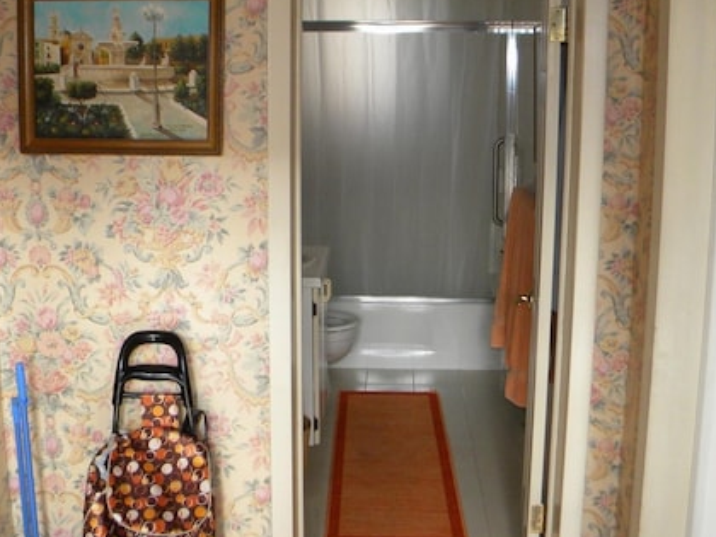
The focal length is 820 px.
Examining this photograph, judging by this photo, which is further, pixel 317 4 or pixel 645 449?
pixel 317 4

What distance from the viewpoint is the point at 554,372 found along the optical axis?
2.37m

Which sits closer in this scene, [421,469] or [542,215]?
[542,215]

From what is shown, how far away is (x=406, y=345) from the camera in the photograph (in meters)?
4.76

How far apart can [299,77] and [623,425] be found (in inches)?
50.4

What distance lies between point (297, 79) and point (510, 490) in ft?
6.62

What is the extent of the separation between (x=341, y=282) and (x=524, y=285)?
164 cm

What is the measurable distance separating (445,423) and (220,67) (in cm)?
243

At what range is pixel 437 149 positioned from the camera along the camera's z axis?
4549 millimetres

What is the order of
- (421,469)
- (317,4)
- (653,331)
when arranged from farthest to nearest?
1. (317,4)
2. (421,469)
3. (653,331)

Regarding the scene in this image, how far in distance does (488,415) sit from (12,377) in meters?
2.45

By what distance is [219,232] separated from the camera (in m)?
2.21

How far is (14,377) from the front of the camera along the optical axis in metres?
2.31

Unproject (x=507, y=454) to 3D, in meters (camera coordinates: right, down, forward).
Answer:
(0.66, 0.82, 3.70)

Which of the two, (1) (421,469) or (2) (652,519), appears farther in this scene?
(1) (421,469)

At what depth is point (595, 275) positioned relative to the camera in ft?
7.17

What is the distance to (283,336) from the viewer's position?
225cm

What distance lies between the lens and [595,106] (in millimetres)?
2097

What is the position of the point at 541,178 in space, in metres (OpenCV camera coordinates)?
(0.52, -0.26, 2.32)

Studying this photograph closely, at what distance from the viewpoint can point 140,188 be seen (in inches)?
86.3

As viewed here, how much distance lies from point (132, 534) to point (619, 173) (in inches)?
64.0

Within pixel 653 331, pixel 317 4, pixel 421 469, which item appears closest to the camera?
pixel 653 331

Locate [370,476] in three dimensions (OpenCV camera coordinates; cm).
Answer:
(5, 87, 350)
